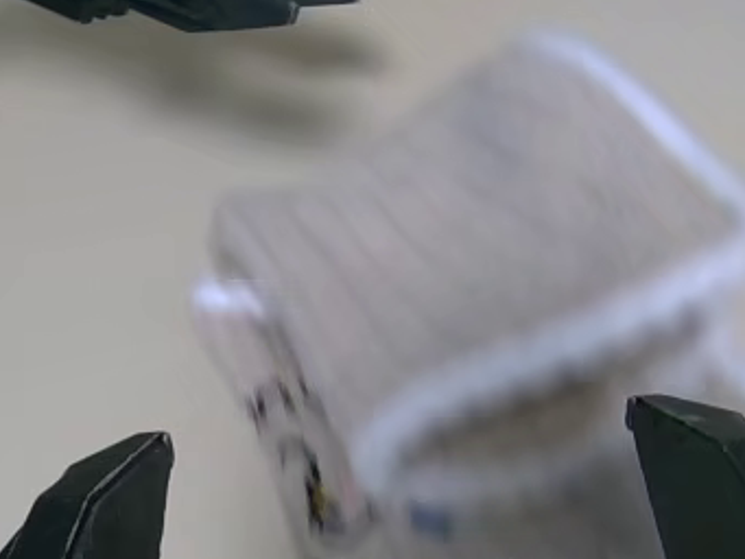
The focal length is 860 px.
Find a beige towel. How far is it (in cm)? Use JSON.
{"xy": [438, 322], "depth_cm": 24.5}
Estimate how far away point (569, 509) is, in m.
0.20
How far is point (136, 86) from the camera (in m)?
0.35
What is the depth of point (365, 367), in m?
0.24
